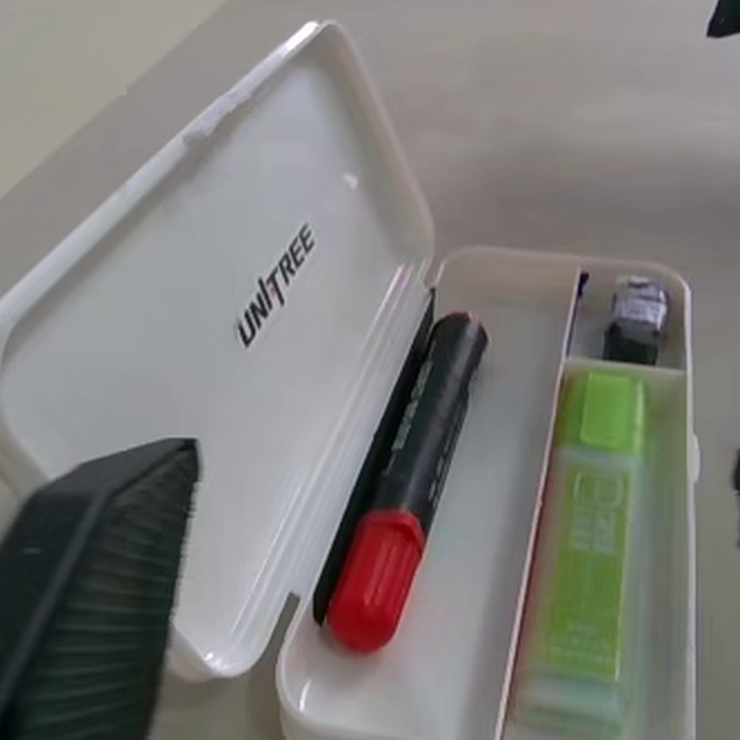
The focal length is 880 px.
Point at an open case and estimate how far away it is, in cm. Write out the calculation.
Pixel: (212, 305)
Edges: (84, 224), (694, 670)
Span in the image = √((694 - 84)² + (670 - 224)²) = 756 px
Physical span ≈ 15.9 cm
Depth = focal length × physical span / span in the image = 880 × 15.9 / 756 = 18.5 cm
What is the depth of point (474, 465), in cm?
26.0
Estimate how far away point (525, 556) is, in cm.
23.2
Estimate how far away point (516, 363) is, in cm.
29.6
